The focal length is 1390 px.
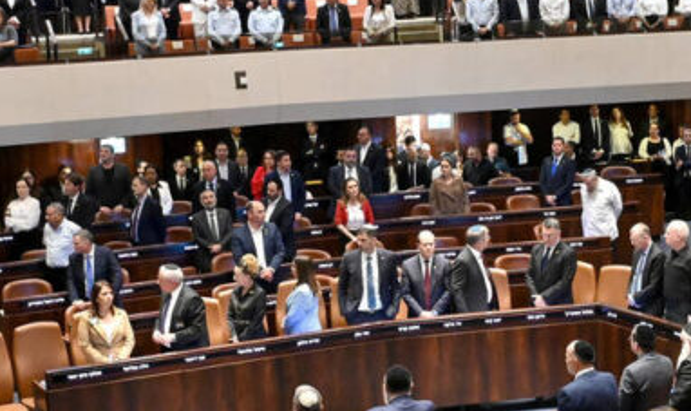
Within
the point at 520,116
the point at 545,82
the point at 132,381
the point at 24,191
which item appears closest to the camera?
the point at 132,381

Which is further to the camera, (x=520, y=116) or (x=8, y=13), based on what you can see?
(x=520, y=116)

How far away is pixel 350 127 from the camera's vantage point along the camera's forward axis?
1959 cm

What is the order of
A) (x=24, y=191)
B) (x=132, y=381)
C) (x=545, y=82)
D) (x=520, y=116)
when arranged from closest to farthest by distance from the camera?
(x=132, y=381) → (x=24, y=191) → (x=545, y=82) → (x=520, y=116)

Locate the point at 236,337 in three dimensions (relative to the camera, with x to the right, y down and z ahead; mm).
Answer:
(-816, 994, 10531)

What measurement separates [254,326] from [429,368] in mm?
1457

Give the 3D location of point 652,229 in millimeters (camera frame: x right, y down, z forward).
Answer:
(3634, 278, 16221)

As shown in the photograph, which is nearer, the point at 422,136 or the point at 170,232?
the point at 170,232

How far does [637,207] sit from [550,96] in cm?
227

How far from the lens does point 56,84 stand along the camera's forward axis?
15533mm

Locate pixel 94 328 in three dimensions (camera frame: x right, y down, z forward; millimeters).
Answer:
(-1791, 886, 10166)

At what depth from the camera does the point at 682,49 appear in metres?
17.3

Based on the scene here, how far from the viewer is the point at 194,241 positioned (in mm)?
13540

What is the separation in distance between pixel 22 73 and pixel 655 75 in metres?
7.64

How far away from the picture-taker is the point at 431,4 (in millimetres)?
18189

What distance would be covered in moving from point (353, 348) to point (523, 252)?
3.08 meters

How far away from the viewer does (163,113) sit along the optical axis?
16.0 meters

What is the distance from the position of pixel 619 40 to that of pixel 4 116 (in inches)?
291

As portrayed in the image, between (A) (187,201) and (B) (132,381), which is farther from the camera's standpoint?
(A) (187,201)

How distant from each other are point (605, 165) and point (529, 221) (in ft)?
10.2

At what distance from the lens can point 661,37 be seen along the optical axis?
1725 centimetres

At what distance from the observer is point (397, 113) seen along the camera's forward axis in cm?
1700

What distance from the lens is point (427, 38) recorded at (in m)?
16.9
